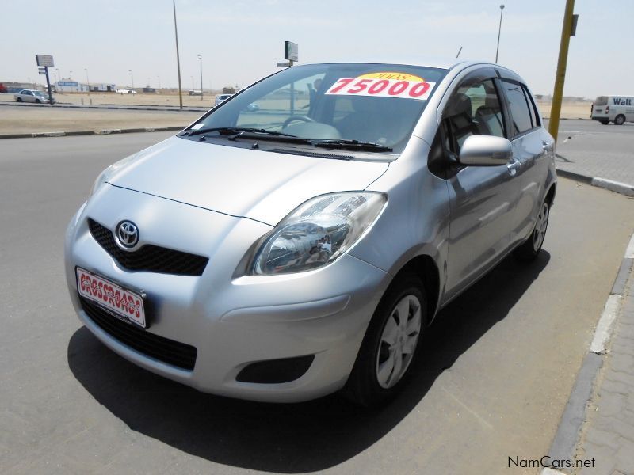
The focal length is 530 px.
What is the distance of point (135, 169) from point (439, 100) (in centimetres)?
170

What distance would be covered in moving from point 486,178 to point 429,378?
1.24 metres

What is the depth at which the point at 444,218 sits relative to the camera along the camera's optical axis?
273 centimetres

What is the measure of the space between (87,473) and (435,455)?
4.73 feet

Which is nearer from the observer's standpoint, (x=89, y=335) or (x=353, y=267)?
(x=353, y=267)

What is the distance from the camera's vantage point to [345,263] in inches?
85.0

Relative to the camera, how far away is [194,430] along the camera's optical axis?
2.39 metres

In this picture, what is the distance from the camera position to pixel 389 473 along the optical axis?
220cm

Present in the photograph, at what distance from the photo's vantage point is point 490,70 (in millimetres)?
3811

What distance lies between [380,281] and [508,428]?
1.02 m

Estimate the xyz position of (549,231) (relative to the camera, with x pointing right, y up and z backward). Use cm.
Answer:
(272, 7, -622)

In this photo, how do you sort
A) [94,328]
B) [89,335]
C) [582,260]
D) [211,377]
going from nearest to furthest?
[211,377]
[94,328]
[89,335]
[582,260]

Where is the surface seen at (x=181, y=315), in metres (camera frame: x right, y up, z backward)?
(-0.54, -0.31, -2.12)

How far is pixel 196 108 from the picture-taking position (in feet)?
149

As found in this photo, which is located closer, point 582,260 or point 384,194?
point 384,194

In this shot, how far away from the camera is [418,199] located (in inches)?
101

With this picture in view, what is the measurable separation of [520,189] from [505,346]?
117 centimetres

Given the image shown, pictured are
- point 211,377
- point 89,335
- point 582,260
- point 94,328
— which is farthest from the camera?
point 582,260

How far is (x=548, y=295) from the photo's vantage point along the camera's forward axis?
4.26 m

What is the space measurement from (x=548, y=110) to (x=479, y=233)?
54715 mm

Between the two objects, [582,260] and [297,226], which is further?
[582,260]

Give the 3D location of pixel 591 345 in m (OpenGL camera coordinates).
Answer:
(1.70, -0.67, -3.30)

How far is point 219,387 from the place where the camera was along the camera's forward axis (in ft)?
7.16
